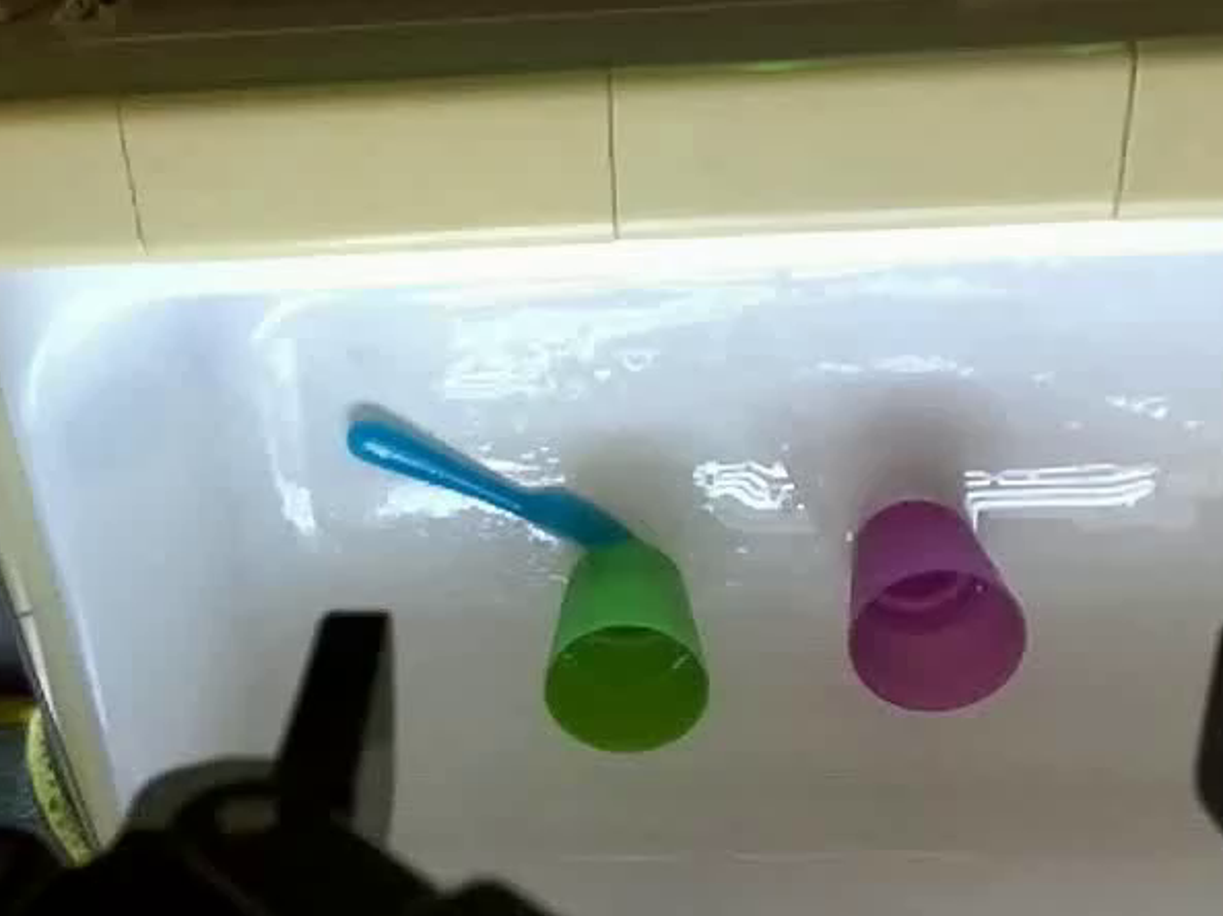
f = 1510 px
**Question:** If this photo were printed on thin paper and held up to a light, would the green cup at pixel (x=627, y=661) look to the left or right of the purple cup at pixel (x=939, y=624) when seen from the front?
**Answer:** left

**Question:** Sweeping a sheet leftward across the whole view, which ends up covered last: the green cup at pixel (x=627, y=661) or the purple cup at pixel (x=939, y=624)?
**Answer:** the green cup

